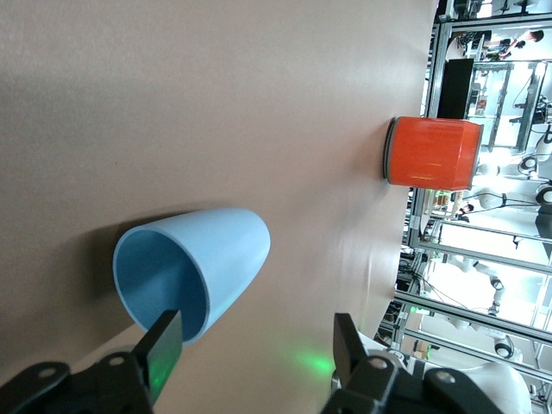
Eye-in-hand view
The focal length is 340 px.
Query: Is a leftward sweep from the image centre the one that risks meeting the cup?
Result: Yes.
Query: Which way should a virtual pan shift the view, left or right, so that the cup drifts toward the edge?
Result: Right.
